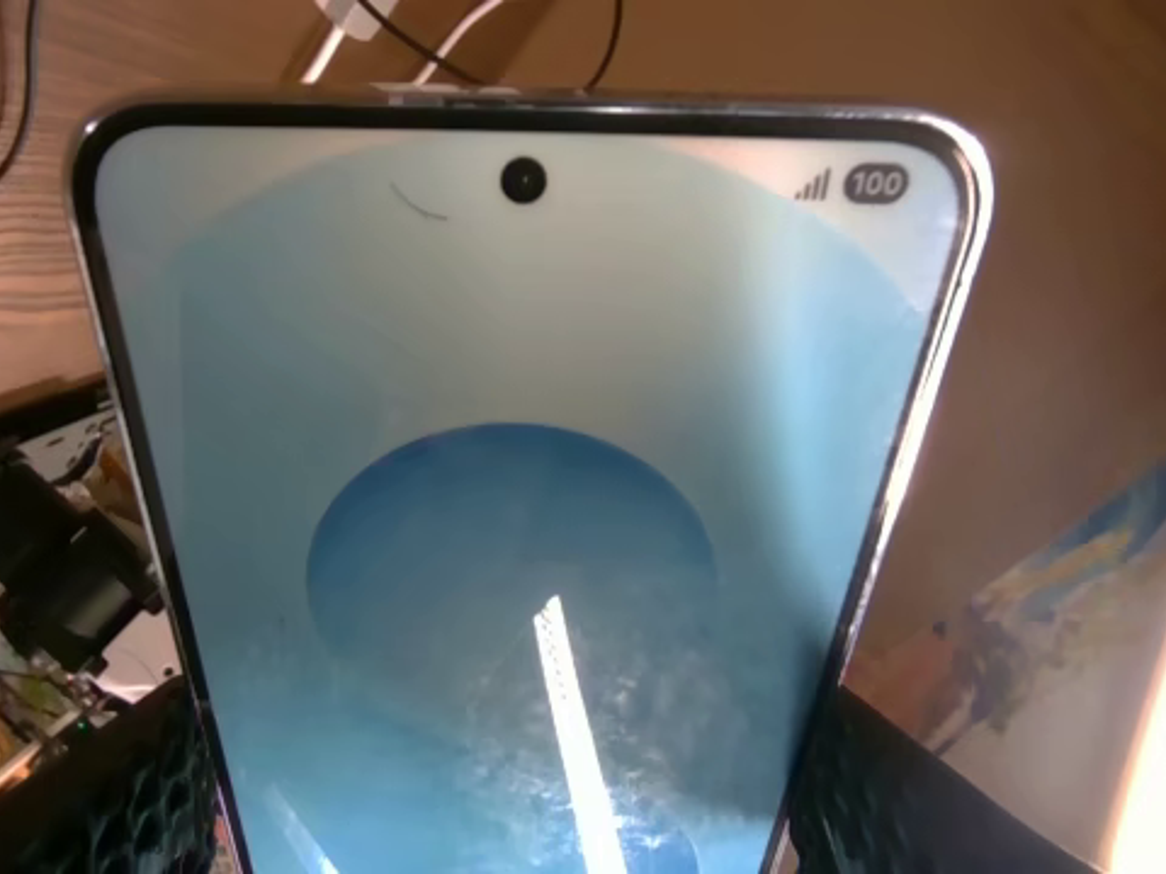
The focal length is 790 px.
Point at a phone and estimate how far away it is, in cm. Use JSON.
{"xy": [530, 336], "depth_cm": 6.6}
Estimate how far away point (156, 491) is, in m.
0.073
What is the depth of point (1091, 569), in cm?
235.6
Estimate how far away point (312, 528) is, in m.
0.075
